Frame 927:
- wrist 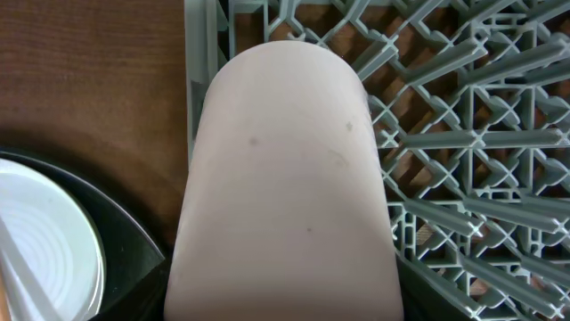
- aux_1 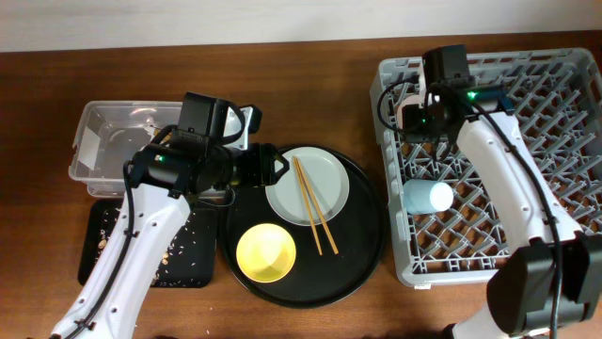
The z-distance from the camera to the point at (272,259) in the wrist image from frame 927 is 66 mm.
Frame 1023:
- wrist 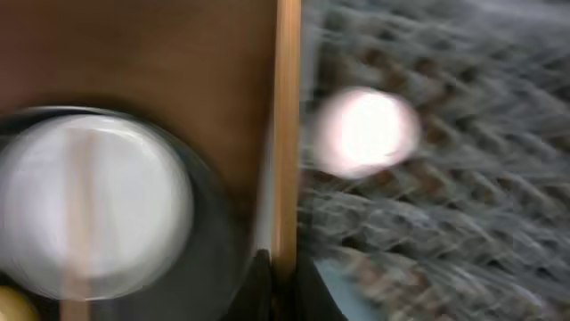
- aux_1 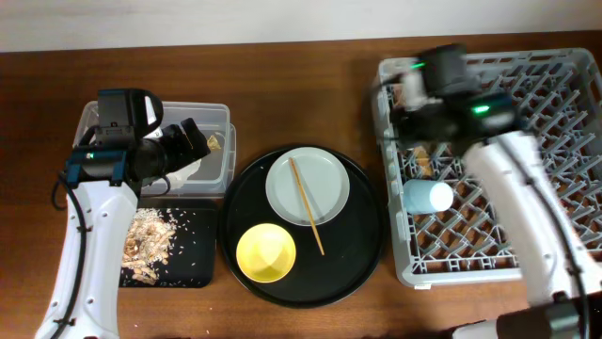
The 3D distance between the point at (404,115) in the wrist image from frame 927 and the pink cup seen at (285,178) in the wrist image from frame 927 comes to 211 mm.
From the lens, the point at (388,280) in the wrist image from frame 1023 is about 302 mm away.
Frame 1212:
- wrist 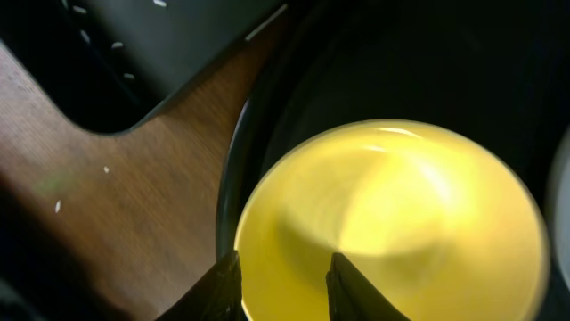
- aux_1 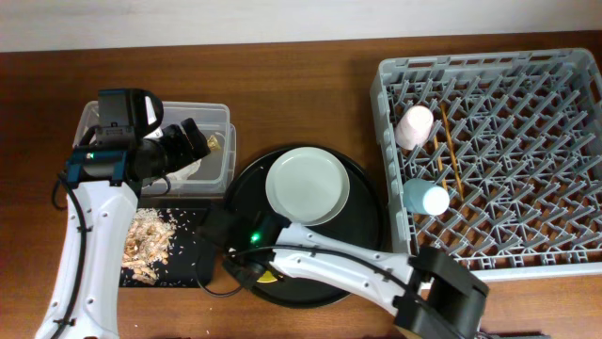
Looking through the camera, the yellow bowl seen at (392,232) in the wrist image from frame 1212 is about 152 mm away.
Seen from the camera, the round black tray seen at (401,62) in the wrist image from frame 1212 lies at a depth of 143 mm.
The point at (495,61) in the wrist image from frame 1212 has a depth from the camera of 139 mm.
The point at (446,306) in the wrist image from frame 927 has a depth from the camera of 70 mm.
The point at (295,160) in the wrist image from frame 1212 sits 136 mm from the camera.
